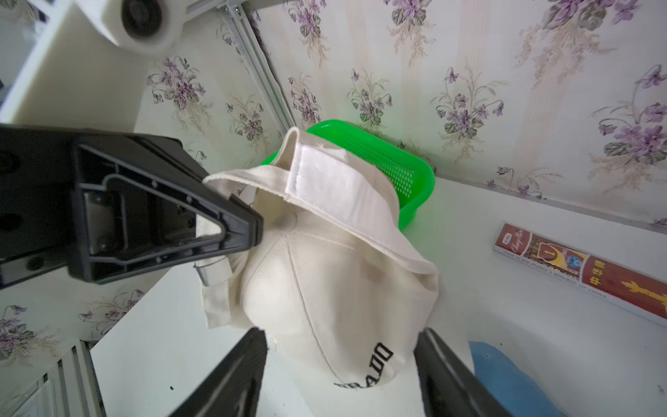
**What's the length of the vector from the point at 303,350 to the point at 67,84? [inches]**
Approximately 6.4 inches

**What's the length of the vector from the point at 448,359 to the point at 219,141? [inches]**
Approximately 28.3 inches

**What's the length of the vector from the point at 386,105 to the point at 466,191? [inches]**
Approximately 9.8 inches

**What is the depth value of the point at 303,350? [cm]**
Approximately 13.9 centimeters

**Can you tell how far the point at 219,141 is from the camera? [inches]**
Approximately 25.8 inches

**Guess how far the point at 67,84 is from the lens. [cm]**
Approximately 9.8 centimeters

